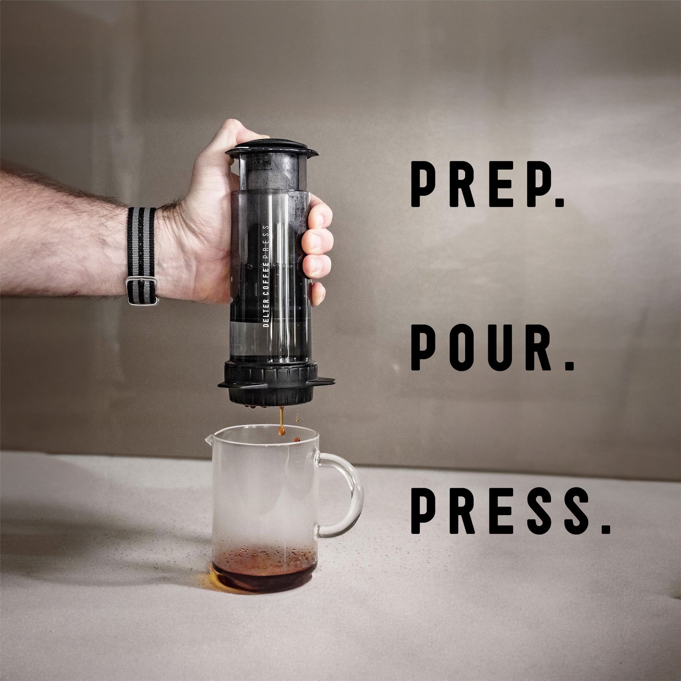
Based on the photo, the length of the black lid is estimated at 0.071 metres.
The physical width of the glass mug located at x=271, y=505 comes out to 0.114 metres.
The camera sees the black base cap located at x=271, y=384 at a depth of 0.861 metres.
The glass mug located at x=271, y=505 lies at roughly 0.897 metres from the camera.
